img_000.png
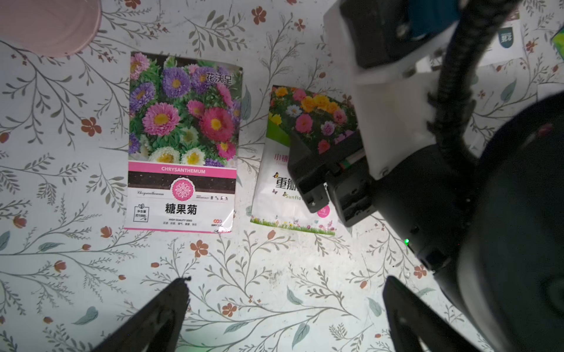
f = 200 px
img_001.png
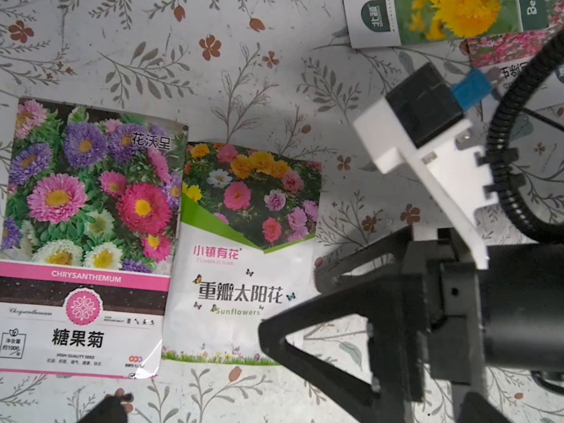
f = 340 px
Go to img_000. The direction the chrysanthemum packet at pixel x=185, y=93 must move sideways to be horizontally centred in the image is right.
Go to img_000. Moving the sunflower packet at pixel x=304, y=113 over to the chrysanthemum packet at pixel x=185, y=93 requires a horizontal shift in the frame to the left.
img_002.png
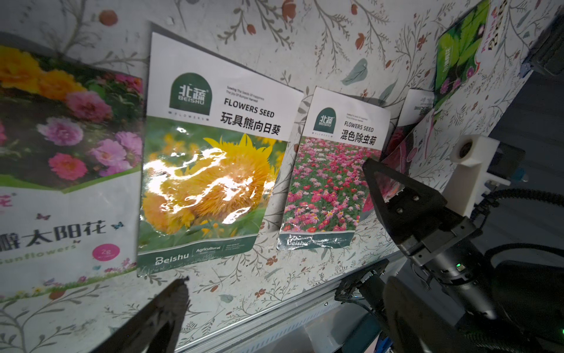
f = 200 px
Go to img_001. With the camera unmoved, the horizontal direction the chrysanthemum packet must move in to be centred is right.
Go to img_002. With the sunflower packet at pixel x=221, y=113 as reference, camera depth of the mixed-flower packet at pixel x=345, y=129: farther.
